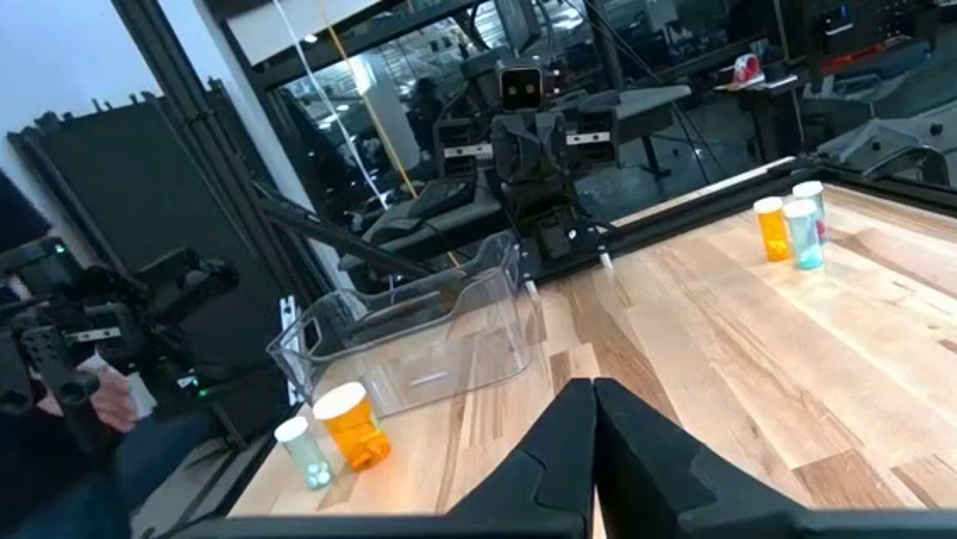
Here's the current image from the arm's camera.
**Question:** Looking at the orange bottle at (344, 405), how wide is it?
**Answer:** 3.7 cm

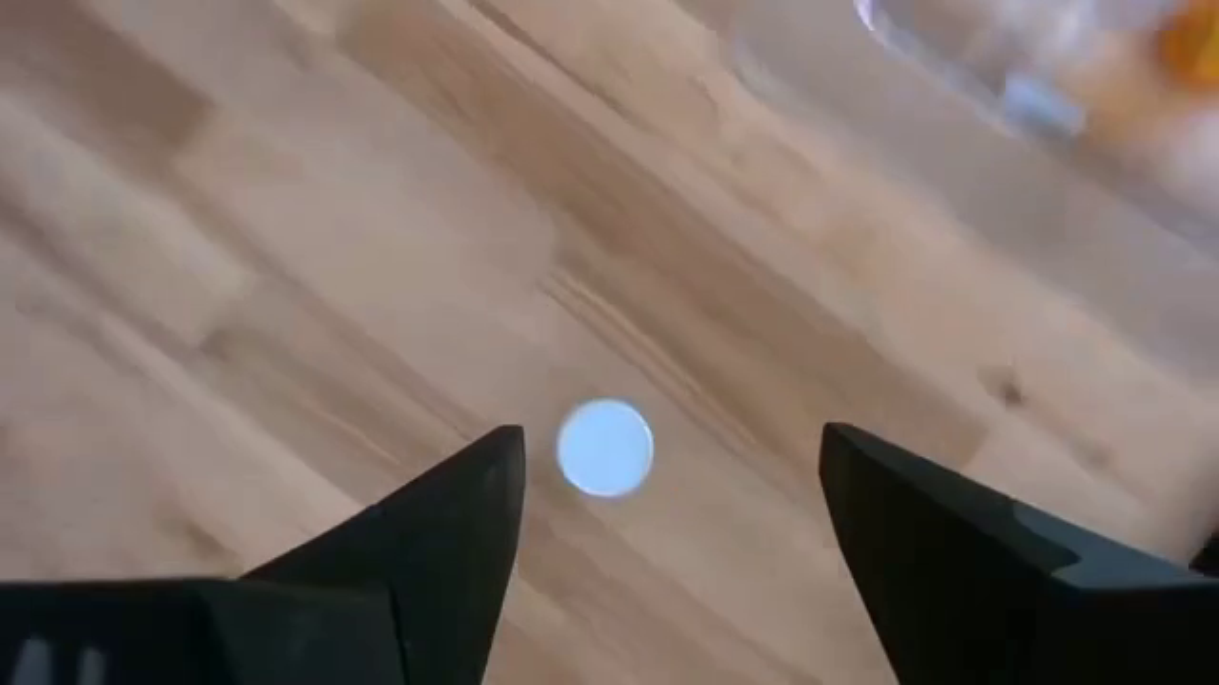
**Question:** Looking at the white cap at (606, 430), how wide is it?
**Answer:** 3.5 cm

